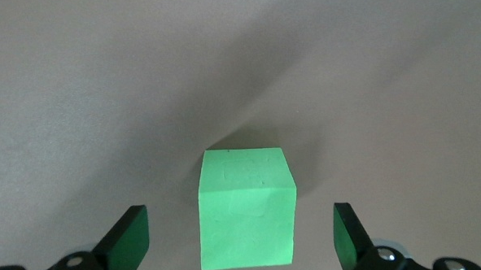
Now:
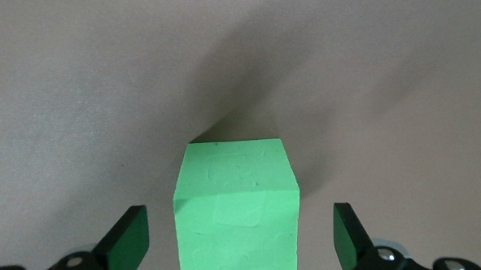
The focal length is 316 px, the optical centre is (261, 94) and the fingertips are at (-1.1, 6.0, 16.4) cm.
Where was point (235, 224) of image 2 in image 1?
[245, 214]
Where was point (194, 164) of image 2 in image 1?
[211, 167]
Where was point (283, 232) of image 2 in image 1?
[283, 222]
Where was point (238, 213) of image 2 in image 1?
[248, 205]
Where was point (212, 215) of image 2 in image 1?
[227, 207]
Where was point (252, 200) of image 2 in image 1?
[259, 195]
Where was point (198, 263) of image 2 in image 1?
[215, 245]
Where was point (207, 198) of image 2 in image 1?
[224, 193]
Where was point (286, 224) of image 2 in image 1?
[285, 215]
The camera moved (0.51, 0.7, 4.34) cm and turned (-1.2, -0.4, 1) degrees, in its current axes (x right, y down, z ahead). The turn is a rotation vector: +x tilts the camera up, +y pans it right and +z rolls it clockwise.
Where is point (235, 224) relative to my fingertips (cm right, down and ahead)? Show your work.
Same point in image 1: (245, 214)
Lens distortion: small
With the camera's turn undone = (245, 214) rotated by (1.2, 0.4, -1) degrees = (249, 207)
Shift in y = 207 - 224 = -17 px
Pixels from centre = 207 - 94 = 113 px
Depth = (focal length * move down - pixels from centre * move ahead) / shift = (316 * 0.7 - 113 * 4.34) / (-17) = (221.2 - 490.42) / (-17) = -269.22 / (-17) = 15.8 cm
Right of the camera = (x - centre x) * depth / focal length = (235 - 261) * 15.8 / 316 = -1.3 cm
Down from the camera = (y - centre y) * depth / focal length = (224 - 94) * 15.8 / 316 = 6.5 cm
From the fingertips = (right, down, depth) - fingertips = (-1.3, 6.5, 15.8) - (-1.1, 6.0, 16.4) = (-0.2, 0.5, -0.6) cm
Between the fingers? yes
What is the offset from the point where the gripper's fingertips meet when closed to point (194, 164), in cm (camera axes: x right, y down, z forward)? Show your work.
Same point in image 1: (211, 167)
Lens distortion: small
With the camera's turn undone = (211, 167) rotated by (1.2, 0.4, -1) degrees = (215, 161)
Shift in x = 215 - 194 = 21 px
Pixels from centre = 215 - 261 = -46 px
Depth = (focal length * move right - pixels from centre * move ahead) / shift = (316 * 0.51 - (-46) * 4.34) / 21 = (161.16 - (-199.64)) / 21 = 360.8 / 21 = 17.2 cm
Right of the camera = (x - centre x) * depth / focal length = (194 - 261) * 17.2 / 316 = -3.6 cm
Down from the camera = (y - centre y) * depth / focal length = (164 - 94) * 17.2 / 316 = 3.8 cm
From the fingertips = (right, down, depth) - fingertips = (-3.6, 3.8, 17.2) - (-1.1, 6.0, 16.4) = (-2.5, -2.2, 0.8) cm
Between the fingers? no
